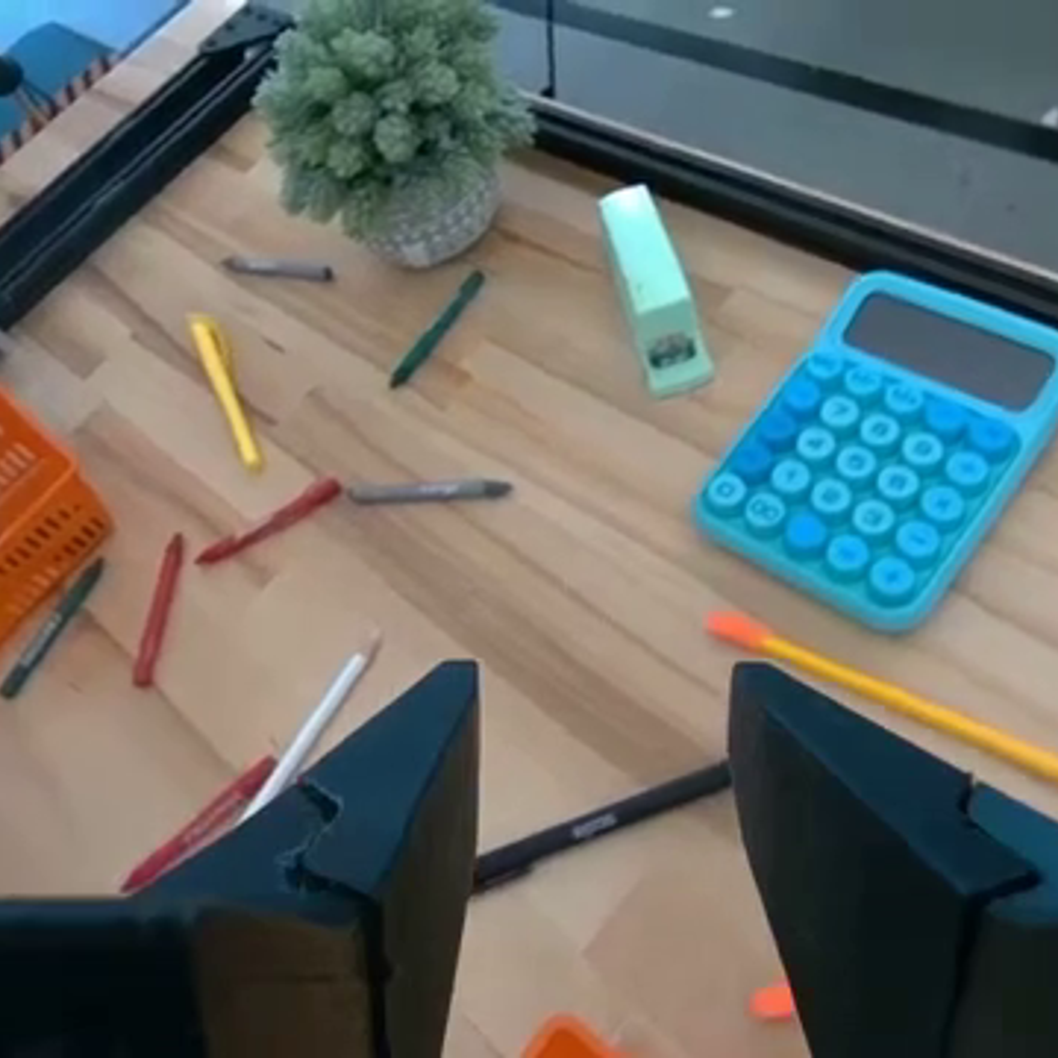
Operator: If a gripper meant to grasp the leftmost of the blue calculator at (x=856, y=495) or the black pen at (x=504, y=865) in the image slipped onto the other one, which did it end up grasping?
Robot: the blue calculator
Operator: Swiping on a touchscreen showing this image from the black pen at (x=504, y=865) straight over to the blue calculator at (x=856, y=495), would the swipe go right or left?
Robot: right
